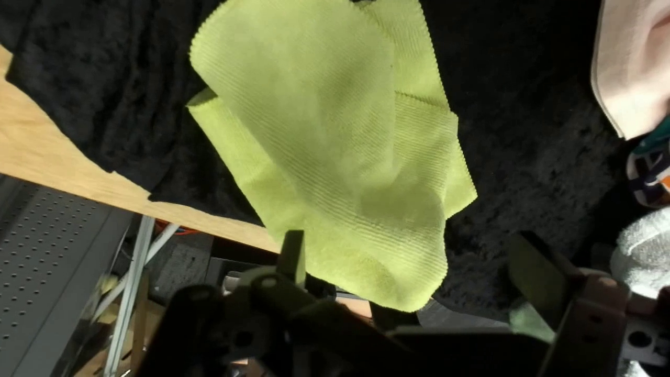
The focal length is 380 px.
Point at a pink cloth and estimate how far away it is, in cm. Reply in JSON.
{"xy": [631, 55], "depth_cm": 21.6}
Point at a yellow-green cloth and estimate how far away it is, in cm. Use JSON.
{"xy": [324, 117], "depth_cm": 20.2}
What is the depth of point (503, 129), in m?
0.261
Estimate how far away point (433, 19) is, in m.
0.218
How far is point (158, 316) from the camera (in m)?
1.431
